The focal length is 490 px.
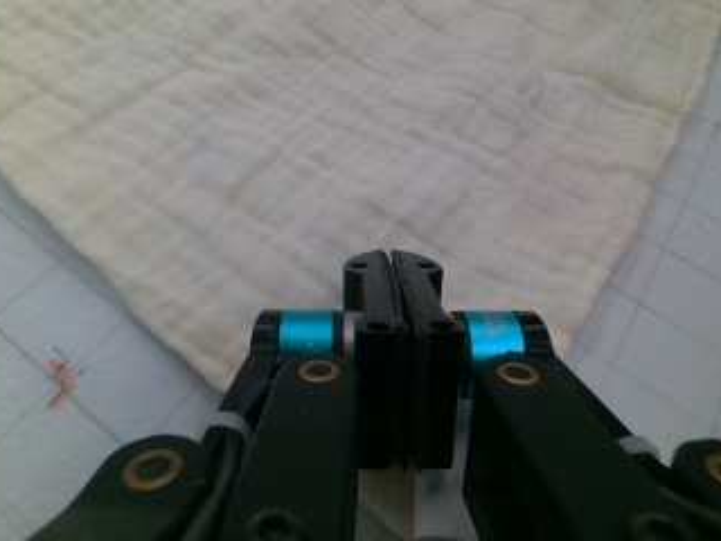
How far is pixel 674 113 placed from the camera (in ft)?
0.538

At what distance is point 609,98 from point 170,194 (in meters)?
0.142

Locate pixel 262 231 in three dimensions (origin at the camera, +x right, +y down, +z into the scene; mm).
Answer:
(-25, -10, 124)

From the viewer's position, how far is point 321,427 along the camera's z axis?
0.060 metres

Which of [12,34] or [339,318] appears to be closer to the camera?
[339,318]

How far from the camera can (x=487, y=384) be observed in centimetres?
6.9

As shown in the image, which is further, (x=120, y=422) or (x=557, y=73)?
(x=557, y=73)

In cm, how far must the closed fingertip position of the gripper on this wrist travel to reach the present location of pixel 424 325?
3.7

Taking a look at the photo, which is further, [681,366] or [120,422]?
[681,366]

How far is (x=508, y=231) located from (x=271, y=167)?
0.066 metres

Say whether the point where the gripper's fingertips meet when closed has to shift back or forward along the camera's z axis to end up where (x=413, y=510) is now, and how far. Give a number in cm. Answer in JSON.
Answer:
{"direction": "back", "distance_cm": 2.9}

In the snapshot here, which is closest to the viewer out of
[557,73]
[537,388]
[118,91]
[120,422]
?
[537,388]

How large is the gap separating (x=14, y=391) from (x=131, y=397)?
0.024 meters

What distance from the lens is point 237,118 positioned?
5.60 inches

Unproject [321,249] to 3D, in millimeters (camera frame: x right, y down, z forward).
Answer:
(-10, -5, 123)

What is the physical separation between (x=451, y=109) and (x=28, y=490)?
0.145 metres

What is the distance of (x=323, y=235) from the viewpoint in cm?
12.5

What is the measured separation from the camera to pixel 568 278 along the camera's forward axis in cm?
12.7

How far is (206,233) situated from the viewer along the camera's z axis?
12.2 centimetres

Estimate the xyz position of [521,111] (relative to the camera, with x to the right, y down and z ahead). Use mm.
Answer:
(51, -50, 156)

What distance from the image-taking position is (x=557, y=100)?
0.161 meters

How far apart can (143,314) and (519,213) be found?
0.329 ft

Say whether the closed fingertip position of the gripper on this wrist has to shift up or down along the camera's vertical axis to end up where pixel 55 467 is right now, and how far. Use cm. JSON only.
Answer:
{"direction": "down", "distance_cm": 3.1}

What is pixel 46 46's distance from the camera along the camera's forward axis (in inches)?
5.88

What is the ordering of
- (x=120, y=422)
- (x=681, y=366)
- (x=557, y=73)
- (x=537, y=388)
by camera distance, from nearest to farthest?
(x=537, y=388), (x=120, y=422), (x=681, y=366), (x=557, y=73)

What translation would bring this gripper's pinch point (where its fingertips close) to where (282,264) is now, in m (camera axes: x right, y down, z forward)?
(-0.024, -0.009, 0.006)
